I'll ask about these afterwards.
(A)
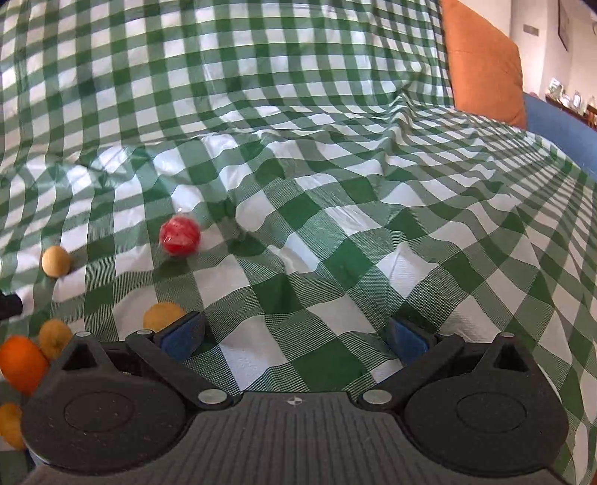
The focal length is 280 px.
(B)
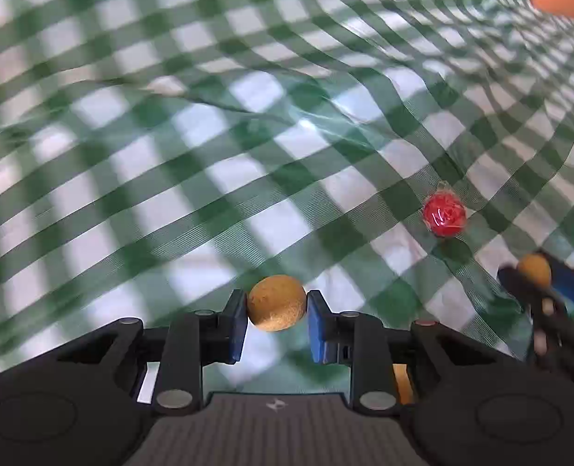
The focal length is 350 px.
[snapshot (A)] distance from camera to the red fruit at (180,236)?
Estimated at 18.5 cm.

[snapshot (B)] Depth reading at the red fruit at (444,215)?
The red fruit at (444,215) sits about 21.8 cm away.

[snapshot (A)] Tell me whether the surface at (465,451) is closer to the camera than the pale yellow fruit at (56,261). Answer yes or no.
yes

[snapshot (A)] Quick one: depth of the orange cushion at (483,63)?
It's about 55.4 cm away.

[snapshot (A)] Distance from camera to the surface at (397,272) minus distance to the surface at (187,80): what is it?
-21.0 cm, approximately.

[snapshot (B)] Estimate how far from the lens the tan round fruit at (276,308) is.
Somewhere near 13.9 cm.

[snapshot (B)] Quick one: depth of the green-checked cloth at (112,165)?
That's 25.3 cm.

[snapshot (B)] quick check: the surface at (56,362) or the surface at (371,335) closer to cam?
I'd say the surface at (56,362).

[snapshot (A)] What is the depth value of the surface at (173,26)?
I'd say 30.9 cm.

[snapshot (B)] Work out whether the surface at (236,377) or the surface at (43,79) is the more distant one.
It would be the surface at (43,79).

